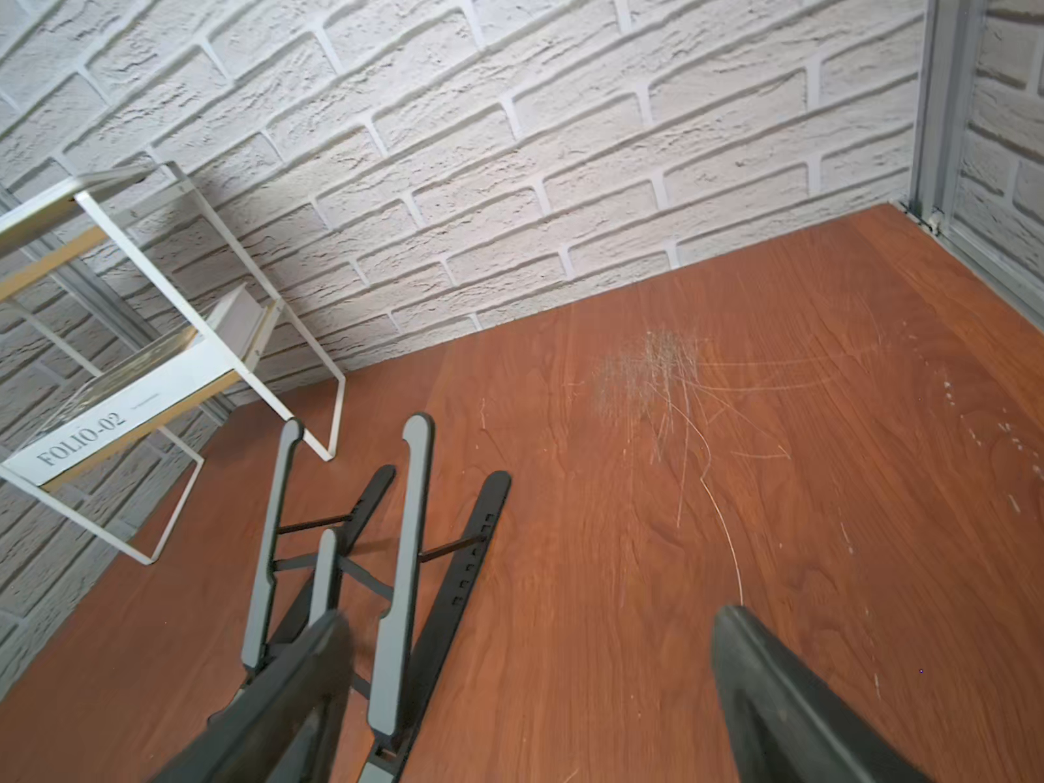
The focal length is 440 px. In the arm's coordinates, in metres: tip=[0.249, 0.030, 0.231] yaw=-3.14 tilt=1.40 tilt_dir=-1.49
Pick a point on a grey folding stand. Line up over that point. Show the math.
Grey folding stand: pixel (338, 543)
Where the gripper would land: below the picture
Error right in the picture ≈ -0.252 m
Error up in the picture ≈ 0.178 m
Picture right, in the arm's axes = (cos(yaw), sin(yaw)) = (cos(-3.14), sin(-3.14)) = (-1.000, -0.002)
Picture up, in the arm's axes = (-sin(yaw), cos(yaw)) = (0.002, -1.000)
Move = error right × picture right + error up × picture up = -0.252 × (-1.000, -0.002) + 0.178 × (0.002, -1.000) = (0.252, -0.177) m
Goal = tip + move = (0.249, 0.030) + (0.252, -0.177) = (0.501, -0.147) m
Distance to move = √(0.252² + (-0.177)²) = 0.308 m
Lined up before the move (within 0.02 m)? 0.308 ≥ 0.02, so no
